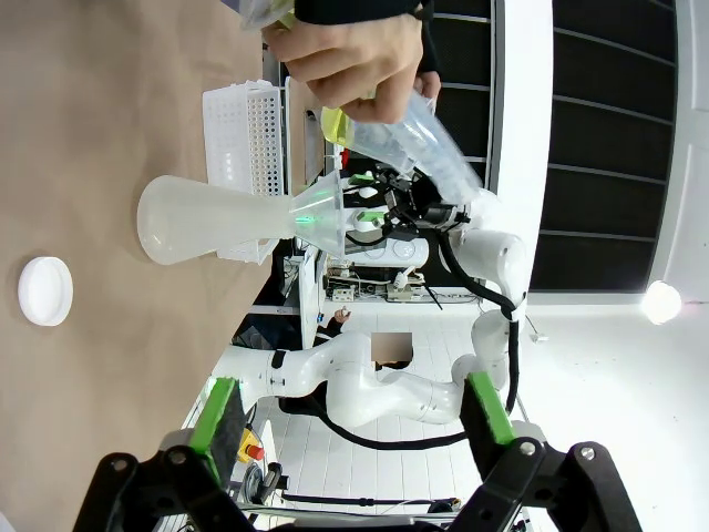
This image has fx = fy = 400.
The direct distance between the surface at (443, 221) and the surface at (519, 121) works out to 4065 mm.
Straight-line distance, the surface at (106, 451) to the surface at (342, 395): 581 mm.
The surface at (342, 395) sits 843 mm from the camera.
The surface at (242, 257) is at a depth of 625 mm.
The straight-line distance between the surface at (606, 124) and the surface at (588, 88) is 533 mm.
